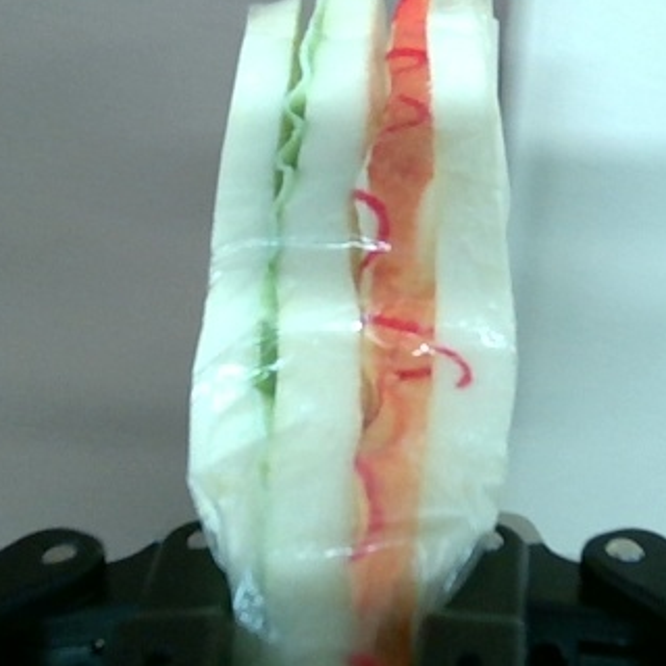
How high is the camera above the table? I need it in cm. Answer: The camera is at 28.4 centimeters.
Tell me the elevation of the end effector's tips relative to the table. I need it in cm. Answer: I'd estimate 13.8 centimeters.
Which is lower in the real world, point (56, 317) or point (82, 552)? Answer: It's point (56, 317).
